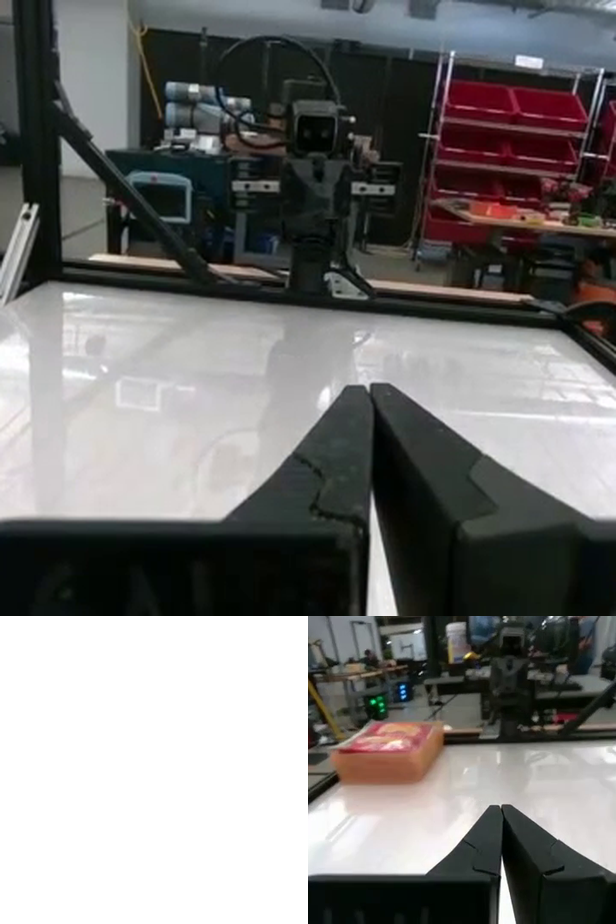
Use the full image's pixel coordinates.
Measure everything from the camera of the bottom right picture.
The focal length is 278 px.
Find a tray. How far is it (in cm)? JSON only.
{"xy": [387, 763], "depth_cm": 53.2}
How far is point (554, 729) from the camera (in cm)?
78.7
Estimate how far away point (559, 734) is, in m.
0.721
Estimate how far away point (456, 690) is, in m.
1.097
